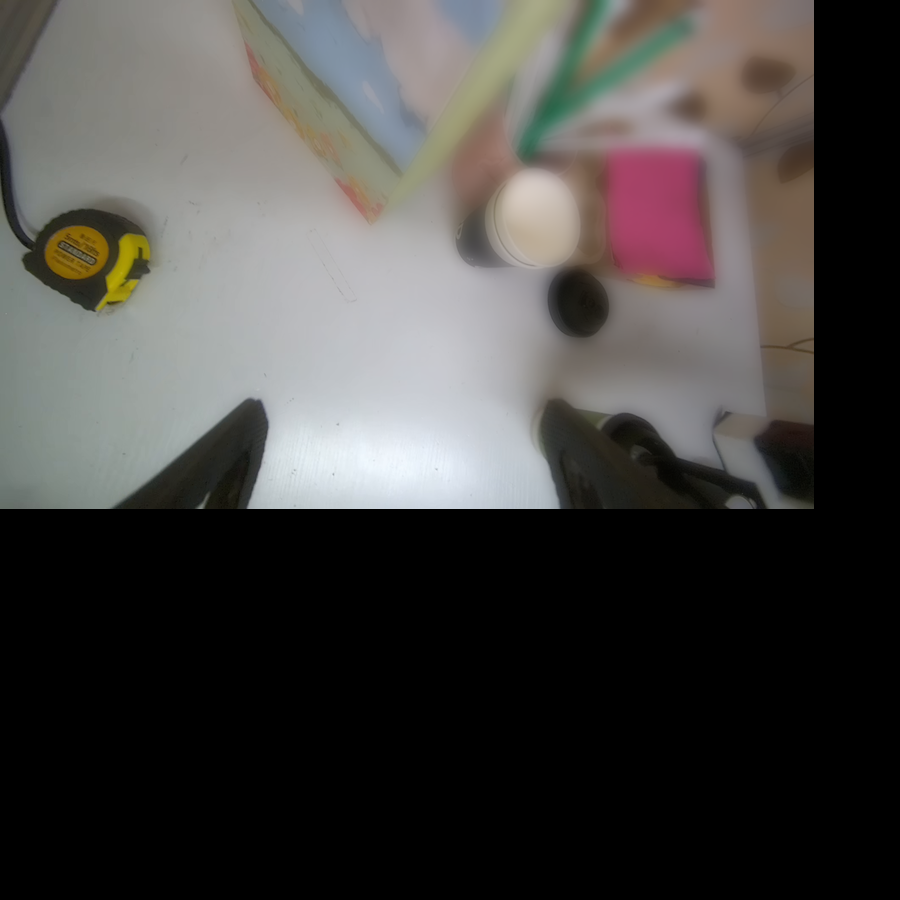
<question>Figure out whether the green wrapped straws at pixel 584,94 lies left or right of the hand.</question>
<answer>Right</answer>
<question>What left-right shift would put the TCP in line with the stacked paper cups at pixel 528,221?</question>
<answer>Right by 118 millimeters</answer>
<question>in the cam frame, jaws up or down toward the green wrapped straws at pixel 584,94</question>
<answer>Up</answer>
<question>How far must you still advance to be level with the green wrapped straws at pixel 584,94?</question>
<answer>237 millimeters</answer>
